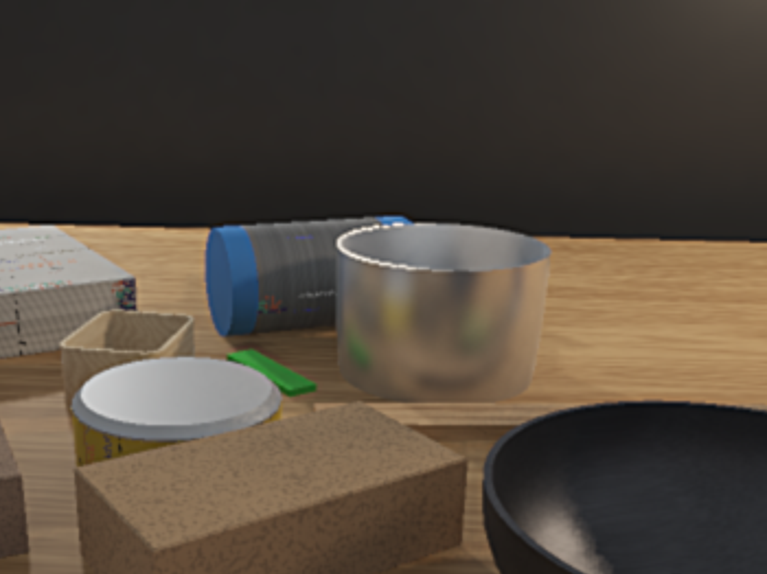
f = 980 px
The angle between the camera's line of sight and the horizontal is 15 degrees.
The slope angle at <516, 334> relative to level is 88 degrees.
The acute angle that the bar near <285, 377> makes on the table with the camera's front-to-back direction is 38 degrees.
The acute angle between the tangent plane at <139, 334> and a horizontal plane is 90 degrees.
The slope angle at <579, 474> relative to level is 62 degrees.
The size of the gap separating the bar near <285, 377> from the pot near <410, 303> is 2.0 cm.
